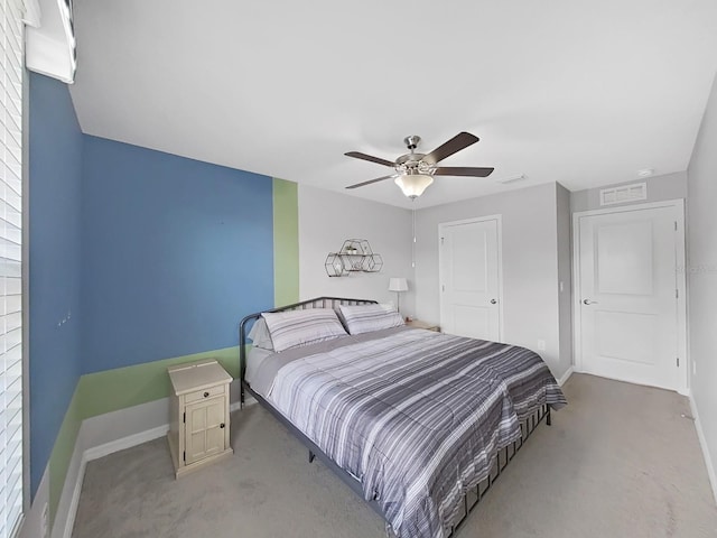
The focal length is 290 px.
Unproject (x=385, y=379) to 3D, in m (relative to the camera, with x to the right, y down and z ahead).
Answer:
(0.19, 0.76, 2.00)

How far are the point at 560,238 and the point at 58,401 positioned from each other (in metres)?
4.64

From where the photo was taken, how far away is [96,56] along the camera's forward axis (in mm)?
1442

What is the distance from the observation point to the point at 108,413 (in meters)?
2.30

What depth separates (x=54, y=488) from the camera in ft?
4.54

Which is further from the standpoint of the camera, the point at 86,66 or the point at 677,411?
the point at 677,411

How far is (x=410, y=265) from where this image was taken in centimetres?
495

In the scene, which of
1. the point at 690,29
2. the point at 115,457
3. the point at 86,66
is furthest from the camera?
the point at 115,457

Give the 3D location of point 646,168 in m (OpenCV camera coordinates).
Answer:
(3.01, -1.05, 3.04)

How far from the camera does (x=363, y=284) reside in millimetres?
4207

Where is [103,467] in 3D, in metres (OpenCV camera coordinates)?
(-1.85, 1.45, 2.12)

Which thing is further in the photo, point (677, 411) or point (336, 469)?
point (677, 411)

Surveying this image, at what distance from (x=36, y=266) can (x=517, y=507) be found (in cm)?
278

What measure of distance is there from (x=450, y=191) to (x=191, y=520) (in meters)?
3.94

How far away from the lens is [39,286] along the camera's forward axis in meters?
1.26

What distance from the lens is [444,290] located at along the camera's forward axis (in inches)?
181

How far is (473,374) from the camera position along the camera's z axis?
2072mm

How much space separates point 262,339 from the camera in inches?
111

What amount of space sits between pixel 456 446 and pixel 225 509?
1438 millimetres

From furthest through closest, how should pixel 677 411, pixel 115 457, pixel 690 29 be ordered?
pixel 677 411 → pixel 115 457 → pixel 690 29

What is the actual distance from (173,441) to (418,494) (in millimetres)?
2025

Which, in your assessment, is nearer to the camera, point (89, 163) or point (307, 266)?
point (89, 163)

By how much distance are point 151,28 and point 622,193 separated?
467 cm
